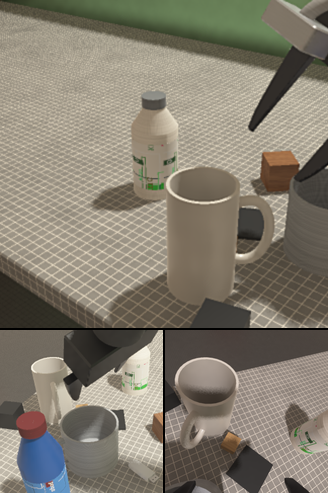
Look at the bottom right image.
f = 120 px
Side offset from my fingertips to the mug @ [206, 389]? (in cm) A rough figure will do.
left 6 cm
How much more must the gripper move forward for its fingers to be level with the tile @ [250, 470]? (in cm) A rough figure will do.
around 9 cm
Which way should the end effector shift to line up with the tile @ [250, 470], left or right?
right
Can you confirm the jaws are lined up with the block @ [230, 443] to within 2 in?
yes
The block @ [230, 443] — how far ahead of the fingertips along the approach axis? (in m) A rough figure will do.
around 0.09 m
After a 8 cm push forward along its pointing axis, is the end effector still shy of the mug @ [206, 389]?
yes
